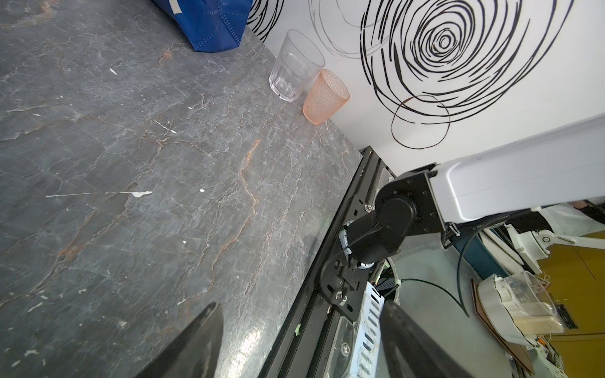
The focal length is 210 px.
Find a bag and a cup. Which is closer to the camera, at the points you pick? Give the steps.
Bag: pixel (211, 21), depth ≈ 31.5 cm
Cup: pixel (328, 96), depth ≈ 39.4 cm
Compare the depths: 31.5 < 39.4
Closer: bag
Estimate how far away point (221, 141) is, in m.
0.29
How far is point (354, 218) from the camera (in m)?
0.36
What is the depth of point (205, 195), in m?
0.24
